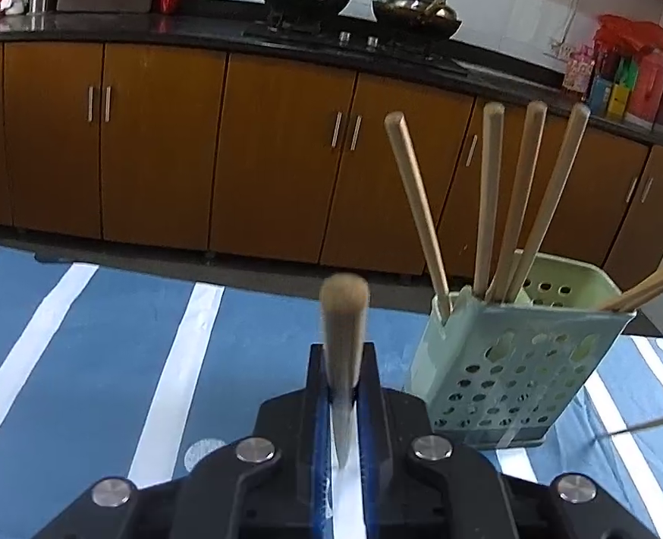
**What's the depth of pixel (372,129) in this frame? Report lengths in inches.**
54 in

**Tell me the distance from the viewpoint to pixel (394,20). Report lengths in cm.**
140 cm

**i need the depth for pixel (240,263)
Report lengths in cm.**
163 cm

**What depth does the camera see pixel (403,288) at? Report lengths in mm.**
1697 mm

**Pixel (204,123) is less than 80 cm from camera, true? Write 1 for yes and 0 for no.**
0

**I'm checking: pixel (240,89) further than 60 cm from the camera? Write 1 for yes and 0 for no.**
1

